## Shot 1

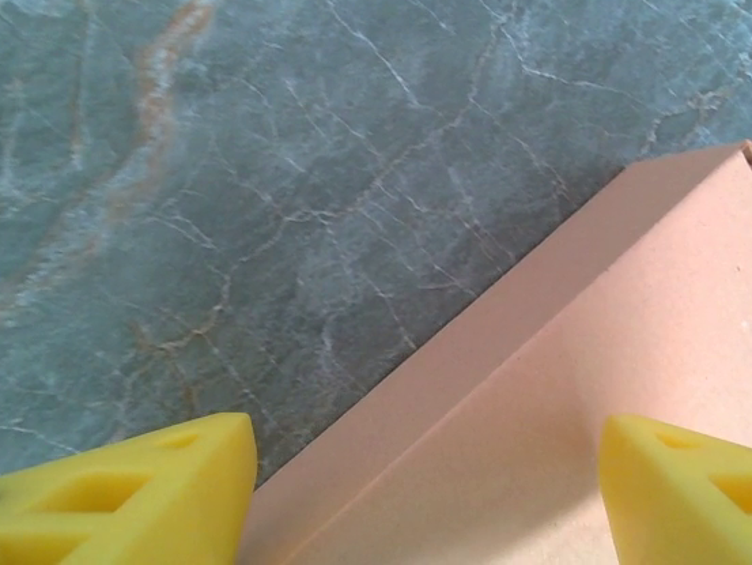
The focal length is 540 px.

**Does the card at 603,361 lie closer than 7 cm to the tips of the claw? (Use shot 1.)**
yes

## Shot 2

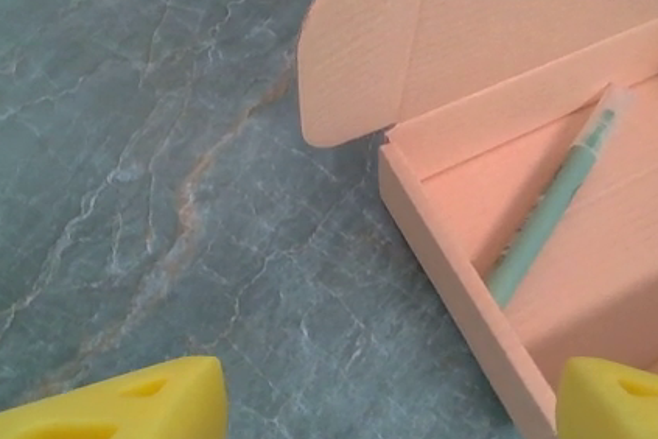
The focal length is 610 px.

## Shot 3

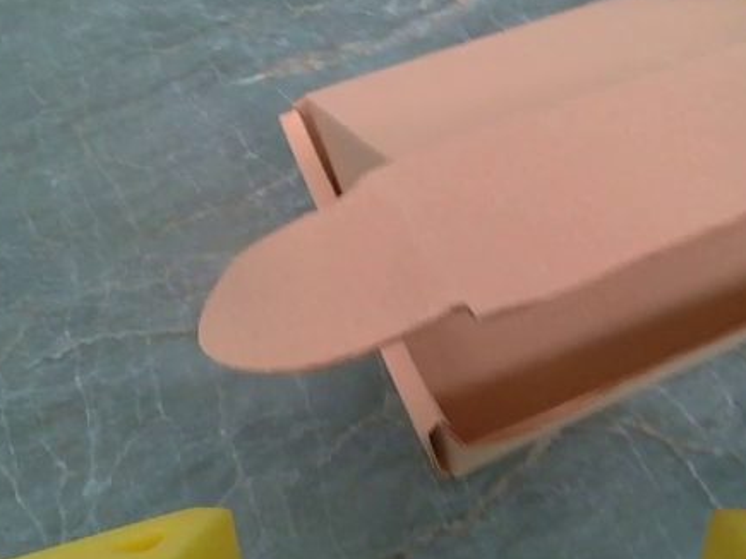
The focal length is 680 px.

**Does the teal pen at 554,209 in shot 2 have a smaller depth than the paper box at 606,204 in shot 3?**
no

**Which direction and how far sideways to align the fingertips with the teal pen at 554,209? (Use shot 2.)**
6.1 cm right

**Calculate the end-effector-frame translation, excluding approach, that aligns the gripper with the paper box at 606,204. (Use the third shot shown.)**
1.8 cm right, then 4.3 cm up

